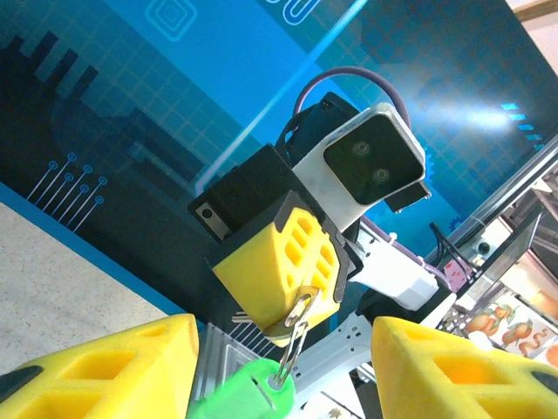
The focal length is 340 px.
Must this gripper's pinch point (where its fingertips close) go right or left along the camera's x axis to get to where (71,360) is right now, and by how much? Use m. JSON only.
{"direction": "left", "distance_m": 0.042}

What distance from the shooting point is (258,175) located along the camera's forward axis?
7.51 inches

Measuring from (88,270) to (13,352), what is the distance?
227 mm

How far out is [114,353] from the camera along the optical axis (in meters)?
0.070

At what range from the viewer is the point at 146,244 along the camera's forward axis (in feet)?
2.459

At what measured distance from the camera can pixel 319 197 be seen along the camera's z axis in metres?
0.205

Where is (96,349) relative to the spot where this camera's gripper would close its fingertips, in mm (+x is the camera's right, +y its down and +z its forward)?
(-40, -5, -23)

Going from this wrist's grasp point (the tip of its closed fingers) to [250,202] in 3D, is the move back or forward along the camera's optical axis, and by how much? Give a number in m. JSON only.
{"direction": "forward", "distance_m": 0.102}

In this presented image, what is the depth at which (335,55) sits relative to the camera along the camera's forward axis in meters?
0.663

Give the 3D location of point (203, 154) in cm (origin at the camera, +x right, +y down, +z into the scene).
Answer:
(-15.6, -11.1, 70.2)

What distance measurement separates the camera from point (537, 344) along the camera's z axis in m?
3.177

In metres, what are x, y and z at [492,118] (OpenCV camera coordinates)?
(0.460, -0.195, 0.725)

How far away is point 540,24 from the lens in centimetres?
221.5

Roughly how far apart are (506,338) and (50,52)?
4082mm

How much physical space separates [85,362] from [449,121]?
79.7 cm

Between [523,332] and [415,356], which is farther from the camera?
[523,332]

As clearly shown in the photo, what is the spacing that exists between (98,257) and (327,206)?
2.216 ft

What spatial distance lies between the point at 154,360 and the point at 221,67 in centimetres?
66.7

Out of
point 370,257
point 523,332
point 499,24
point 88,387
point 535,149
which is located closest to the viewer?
point 88,387

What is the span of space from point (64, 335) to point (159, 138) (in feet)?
1.269

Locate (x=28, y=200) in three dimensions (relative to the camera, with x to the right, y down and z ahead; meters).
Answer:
(-0.524, -0.018, 0.702)

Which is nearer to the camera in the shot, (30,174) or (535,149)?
(30,174)

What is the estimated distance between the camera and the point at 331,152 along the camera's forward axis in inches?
7.63

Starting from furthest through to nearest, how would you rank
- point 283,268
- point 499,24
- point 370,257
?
point 499,24 → point 370,257 → point 283,268

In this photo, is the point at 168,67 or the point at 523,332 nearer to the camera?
the point at 168,67

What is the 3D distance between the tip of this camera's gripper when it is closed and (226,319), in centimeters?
77.4

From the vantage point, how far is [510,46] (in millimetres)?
681
